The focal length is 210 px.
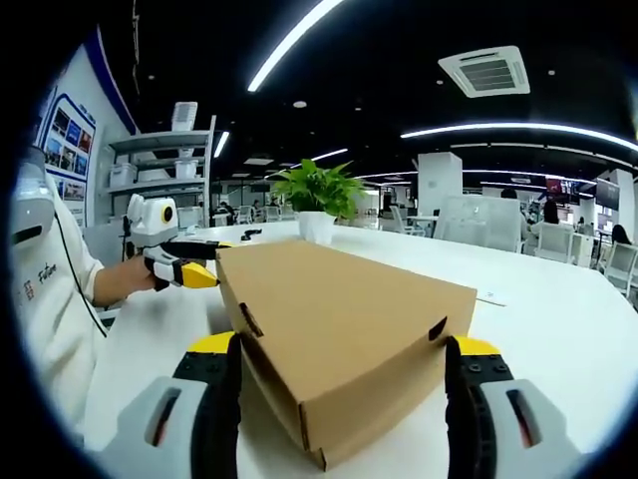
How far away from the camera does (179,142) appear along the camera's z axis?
1760 millimetres

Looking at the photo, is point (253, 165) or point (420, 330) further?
point (253, 165)

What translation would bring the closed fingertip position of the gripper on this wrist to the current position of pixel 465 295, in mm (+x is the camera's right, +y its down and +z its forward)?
(83, -17, 1)

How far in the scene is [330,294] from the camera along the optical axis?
13.9 centimetres

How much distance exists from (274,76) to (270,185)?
3.735 m

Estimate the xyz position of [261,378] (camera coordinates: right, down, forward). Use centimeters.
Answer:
(-3.8, 6.9, 8.7)

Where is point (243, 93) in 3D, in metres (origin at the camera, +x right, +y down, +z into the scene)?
(-1.355, -2.222, 2.289)

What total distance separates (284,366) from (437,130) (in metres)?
4.339

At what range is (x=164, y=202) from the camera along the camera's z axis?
0.230m

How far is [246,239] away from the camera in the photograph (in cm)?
89.7

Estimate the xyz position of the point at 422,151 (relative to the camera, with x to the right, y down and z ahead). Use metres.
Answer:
(2.240, -2.388, 4.721)

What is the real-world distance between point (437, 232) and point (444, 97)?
2577 millimetres

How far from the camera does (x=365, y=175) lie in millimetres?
5435

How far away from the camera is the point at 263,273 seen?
173mm

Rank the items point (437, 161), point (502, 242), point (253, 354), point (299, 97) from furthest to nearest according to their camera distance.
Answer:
point (437, 161), point (299, 97), point (502, 242), point (253, 354)

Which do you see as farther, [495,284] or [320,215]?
[320,215]

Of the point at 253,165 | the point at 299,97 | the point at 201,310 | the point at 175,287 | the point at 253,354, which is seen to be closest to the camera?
the point at 253,354

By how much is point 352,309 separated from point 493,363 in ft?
0.278

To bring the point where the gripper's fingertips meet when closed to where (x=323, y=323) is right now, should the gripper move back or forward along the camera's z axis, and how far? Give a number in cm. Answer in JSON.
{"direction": "back", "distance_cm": 2.5}

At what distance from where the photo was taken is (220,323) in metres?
0.246

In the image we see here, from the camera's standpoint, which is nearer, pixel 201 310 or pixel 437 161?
pixel 201 310

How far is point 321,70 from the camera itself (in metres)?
1.956

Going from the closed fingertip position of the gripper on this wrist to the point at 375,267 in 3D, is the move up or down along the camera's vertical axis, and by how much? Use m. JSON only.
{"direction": "up", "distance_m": 0.032}

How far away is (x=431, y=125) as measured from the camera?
126.45 inches

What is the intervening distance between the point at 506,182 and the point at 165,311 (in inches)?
259.76

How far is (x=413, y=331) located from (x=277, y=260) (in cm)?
16.0

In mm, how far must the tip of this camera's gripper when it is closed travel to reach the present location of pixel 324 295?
29
